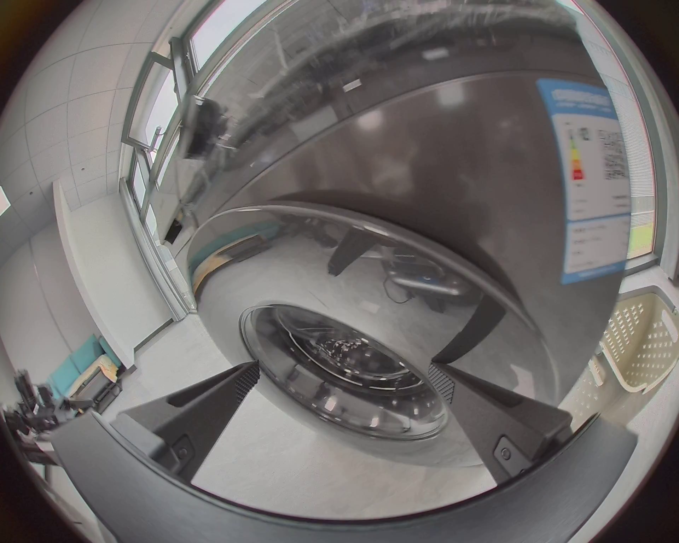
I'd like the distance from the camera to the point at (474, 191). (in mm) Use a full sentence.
The estimated depth of the point at (474, 191) from the camera is 73 millimetres.

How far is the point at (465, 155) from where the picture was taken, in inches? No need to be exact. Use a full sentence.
Looking through the camera, the point at (465, 155) is about 3 inches away.

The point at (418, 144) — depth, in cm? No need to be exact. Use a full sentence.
From the viewpoint of this photo, the point at (418, 144) is 7 centimetres away.

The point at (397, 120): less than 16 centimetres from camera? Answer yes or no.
Yes

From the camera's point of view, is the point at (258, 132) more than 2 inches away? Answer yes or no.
Yes

